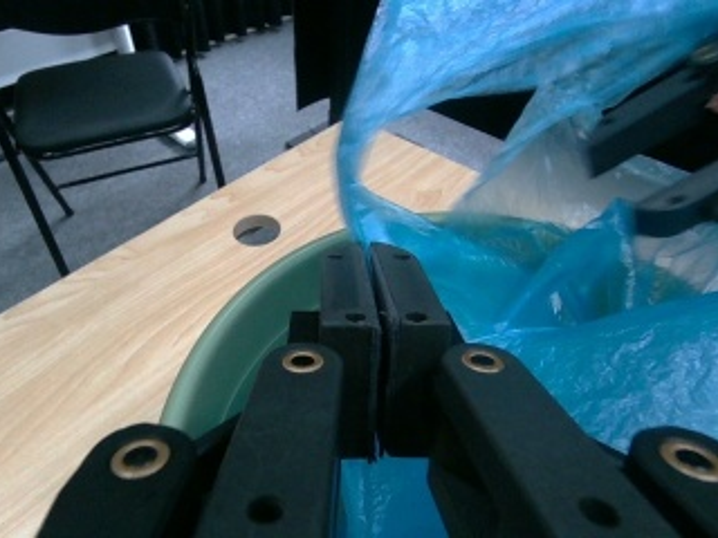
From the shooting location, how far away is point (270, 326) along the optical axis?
194 mm

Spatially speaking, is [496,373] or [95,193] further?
[95,193]

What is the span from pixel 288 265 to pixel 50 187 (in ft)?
4.45

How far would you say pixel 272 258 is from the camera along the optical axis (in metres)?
0.48

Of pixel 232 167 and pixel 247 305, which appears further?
pixel 232 167

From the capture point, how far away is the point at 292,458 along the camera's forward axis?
0.178ft

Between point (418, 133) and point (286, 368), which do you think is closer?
point (286, 368)

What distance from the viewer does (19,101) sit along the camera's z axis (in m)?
1.02

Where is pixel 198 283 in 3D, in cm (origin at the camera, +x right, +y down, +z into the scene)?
(-15.2, 1.4, 45.0)

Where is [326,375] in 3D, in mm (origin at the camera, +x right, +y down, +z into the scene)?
(-5, 15, 70)

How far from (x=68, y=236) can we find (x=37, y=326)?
111.5 cm

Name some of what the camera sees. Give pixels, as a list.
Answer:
- bag (427, 240)

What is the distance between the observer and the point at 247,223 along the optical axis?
516 mm

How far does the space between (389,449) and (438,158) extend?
56.3cm

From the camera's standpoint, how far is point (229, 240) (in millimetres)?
493

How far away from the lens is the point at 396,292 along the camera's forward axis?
0.09 m

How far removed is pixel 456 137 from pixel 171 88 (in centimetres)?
98.7

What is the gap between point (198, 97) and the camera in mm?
1064
